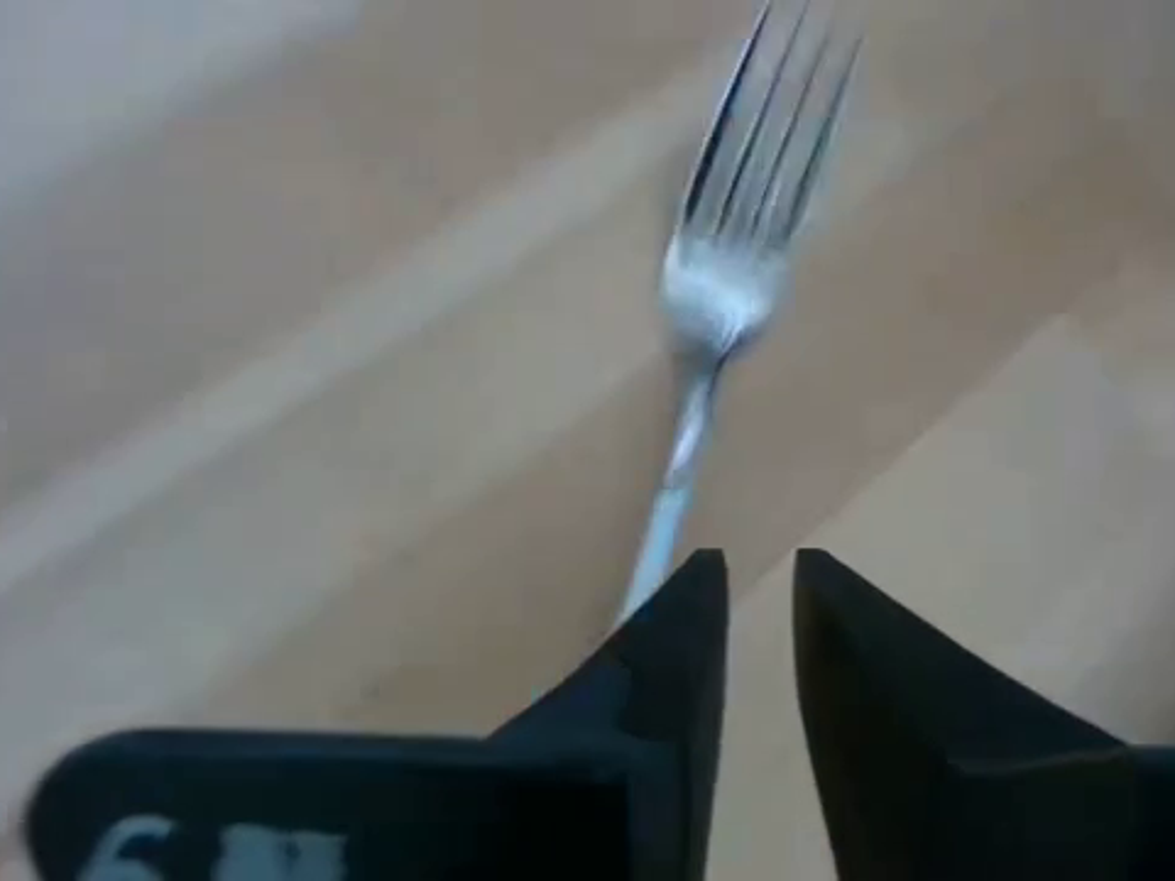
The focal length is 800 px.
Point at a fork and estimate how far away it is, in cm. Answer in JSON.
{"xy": [723, 272], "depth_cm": 17.3}
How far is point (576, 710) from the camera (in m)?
0.062
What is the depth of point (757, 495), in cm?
17.0
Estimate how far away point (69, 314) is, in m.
0.143
